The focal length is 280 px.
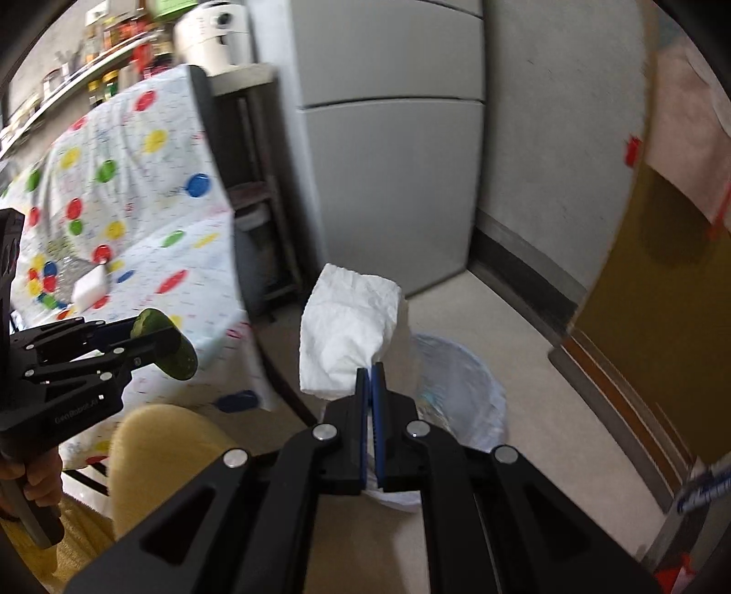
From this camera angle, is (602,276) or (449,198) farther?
(449,198)

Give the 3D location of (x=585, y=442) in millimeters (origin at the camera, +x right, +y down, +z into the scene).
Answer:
(578, 350, 503)

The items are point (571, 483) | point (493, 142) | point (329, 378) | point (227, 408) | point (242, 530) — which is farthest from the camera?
point (493, 142)

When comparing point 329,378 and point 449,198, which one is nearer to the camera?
point 329,378

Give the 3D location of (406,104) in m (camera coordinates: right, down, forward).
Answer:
(0.090, -0.436, 0.484)

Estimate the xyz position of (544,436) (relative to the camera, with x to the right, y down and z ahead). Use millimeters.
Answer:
(446, 318, 543)

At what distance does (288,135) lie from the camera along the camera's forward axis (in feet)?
1.86

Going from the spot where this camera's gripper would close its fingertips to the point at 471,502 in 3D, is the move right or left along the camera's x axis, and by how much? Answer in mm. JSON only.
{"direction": "right", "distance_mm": 23}

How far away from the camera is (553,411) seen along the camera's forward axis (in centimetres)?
58.5

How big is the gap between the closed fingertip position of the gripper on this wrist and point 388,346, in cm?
2.2

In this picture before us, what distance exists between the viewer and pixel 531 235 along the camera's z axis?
2.397 ft

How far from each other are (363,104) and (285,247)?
0.44 metres

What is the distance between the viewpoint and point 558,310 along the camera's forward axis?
736mm

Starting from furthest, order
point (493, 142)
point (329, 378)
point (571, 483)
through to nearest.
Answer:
point (493, 142) > point (571, 483) > point (329, 378)

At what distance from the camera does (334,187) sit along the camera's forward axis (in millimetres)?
547

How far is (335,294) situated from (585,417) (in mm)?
794

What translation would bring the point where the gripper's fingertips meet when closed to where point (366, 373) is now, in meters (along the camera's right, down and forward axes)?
(0.000, -0.009, -0.012)

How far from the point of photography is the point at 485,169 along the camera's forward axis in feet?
2.52

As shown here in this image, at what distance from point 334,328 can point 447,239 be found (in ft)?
2.50

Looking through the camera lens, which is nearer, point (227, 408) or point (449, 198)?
point (227, 408)

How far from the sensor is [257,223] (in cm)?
68.9

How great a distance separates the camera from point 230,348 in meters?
0.24

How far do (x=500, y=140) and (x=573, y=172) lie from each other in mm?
251

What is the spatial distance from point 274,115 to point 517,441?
37.95 inches

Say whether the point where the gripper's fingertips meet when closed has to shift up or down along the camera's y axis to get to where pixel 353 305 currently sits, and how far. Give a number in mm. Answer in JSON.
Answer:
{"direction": "up", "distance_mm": 38}

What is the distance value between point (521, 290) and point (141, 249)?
1.06 meters

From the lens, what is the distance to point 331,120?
44.6cm
